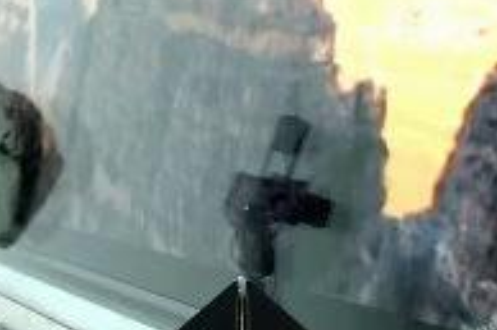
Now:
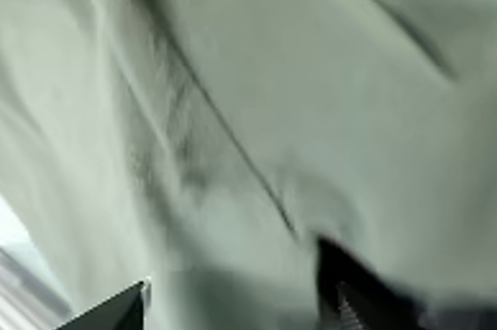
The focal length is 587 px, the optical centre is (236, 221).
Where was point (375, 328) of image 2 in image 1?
on the gripper
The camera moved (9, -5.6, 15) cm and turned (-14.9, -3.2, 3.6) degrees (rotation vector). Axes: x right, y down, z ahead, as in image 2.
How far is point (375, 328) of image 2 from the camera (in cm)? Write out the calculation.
Match in image 1: it moves with the camera, so can't triangulate
Estimated depth ≈ 16.0 cm
